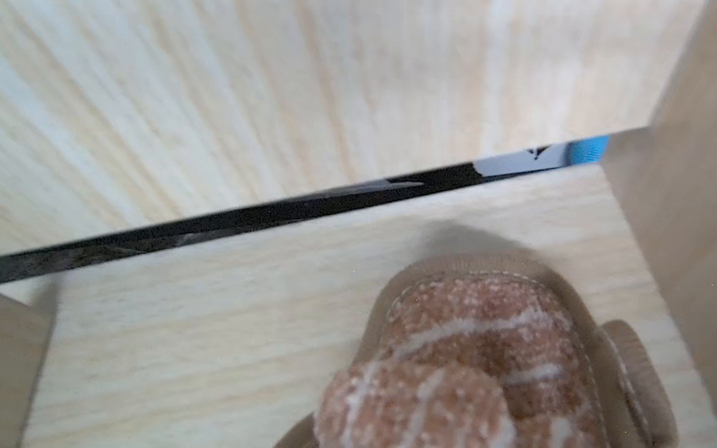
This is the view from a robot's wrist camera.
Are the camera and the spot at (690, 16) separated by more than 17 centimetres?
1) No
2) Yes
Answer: 1
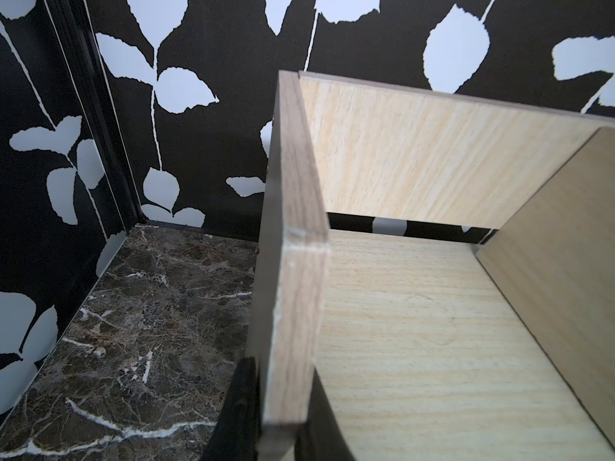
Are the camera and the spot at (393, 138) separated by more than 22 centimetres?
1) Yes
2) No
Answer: 2
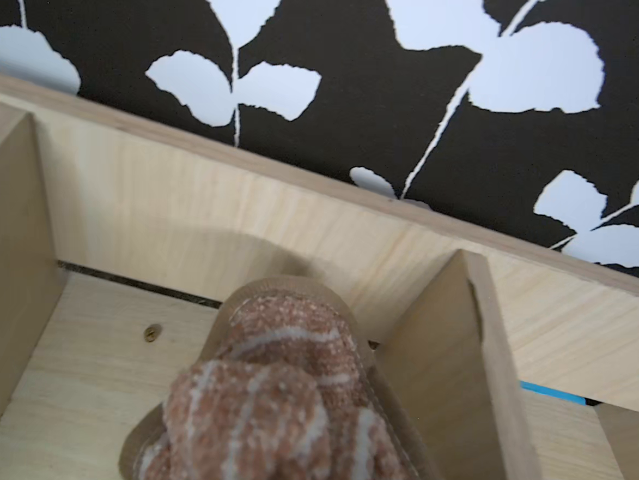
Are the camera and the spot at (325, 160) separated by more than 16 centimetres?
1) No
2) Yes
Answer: 2
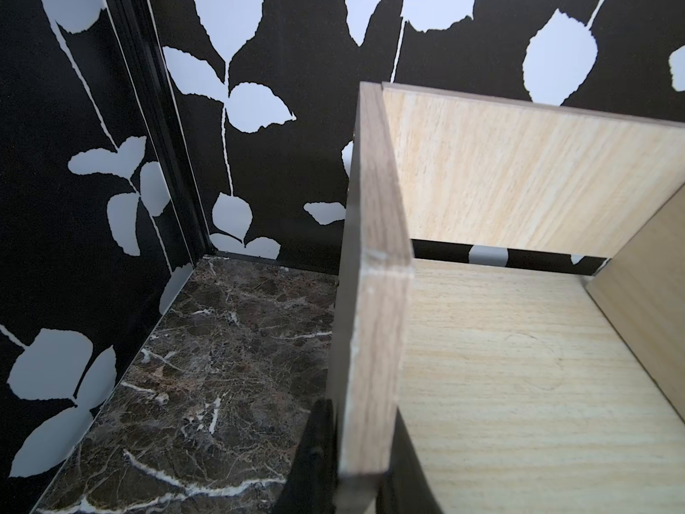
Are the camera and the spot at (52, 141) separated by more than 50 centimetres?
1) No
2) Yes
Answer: 1
